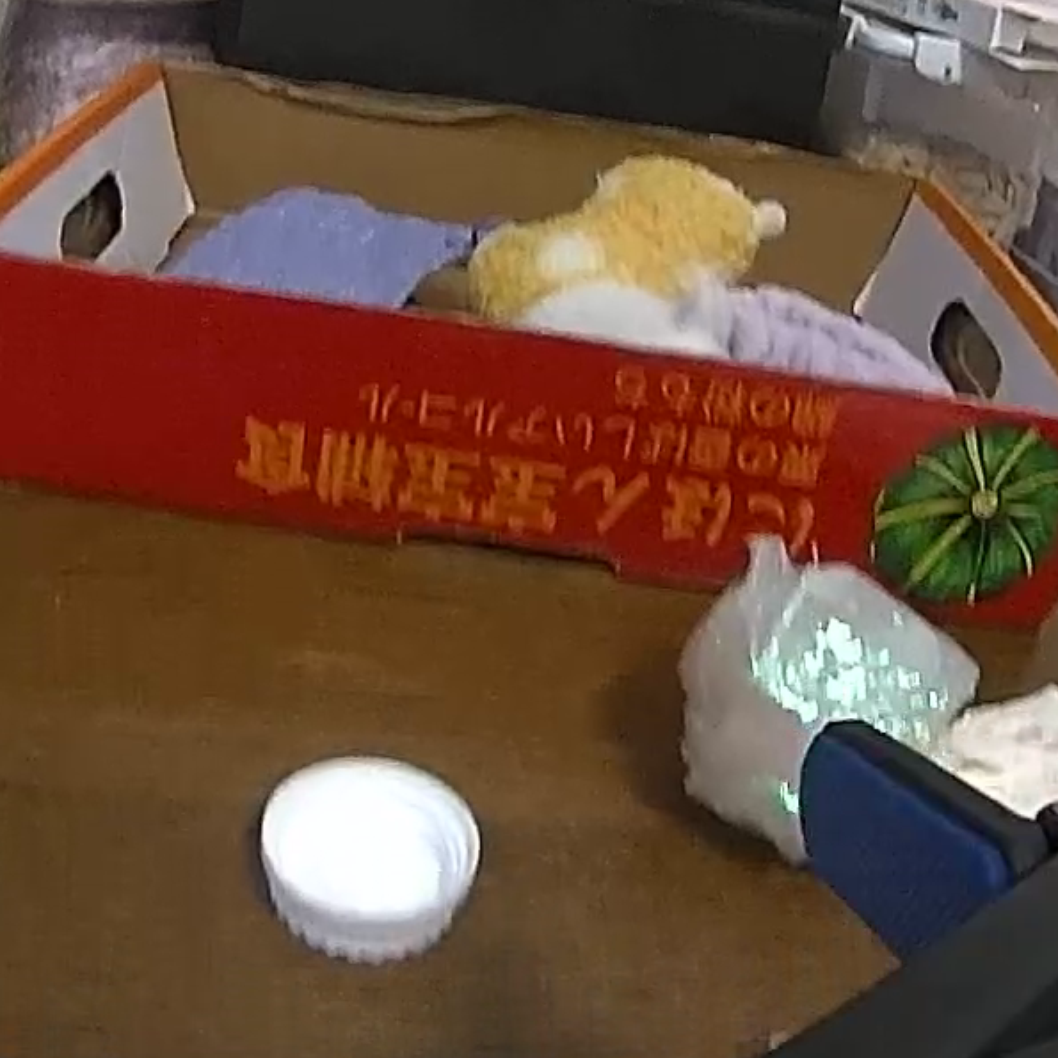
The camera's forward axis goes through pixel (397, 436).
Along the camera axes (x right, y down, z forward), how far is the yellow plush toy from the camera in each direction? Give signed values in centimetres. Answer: (7.4, -4.9, 40.8)
